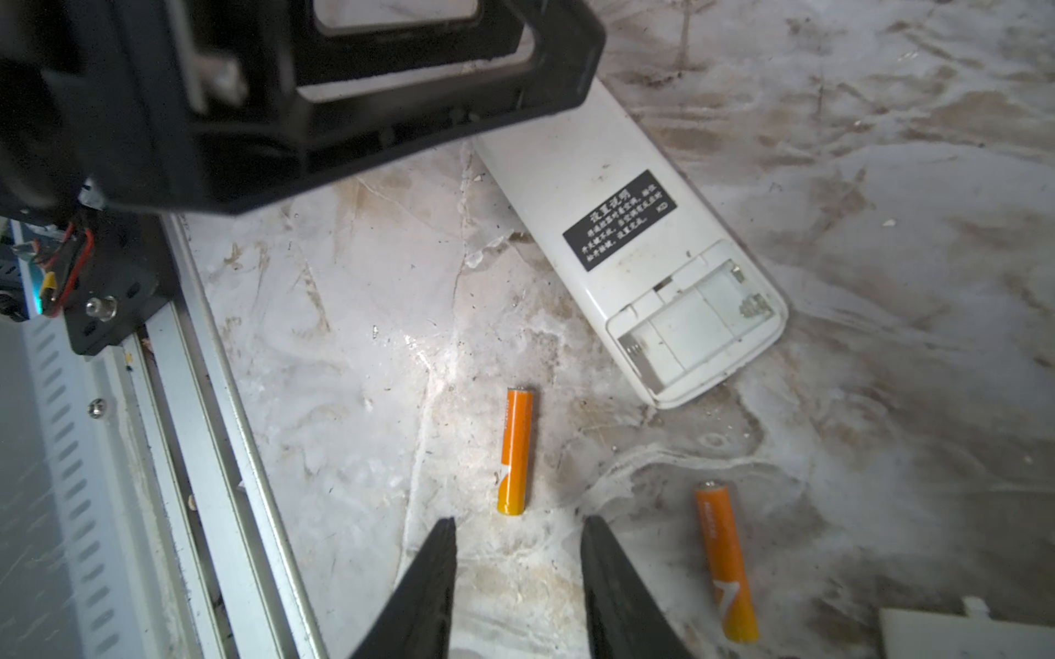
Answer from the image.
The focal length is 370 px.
**What is the position of the label expressed in the camera frame? Axes: x right, y down, z forward. Answer in meters.**
[0.044, -0.041, 0.130]

**Report the vector from the camera to the battery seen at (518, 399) as three numbers in meters, with axes x right, y down, z forward.**
[0.000, 0.026, 0.141]

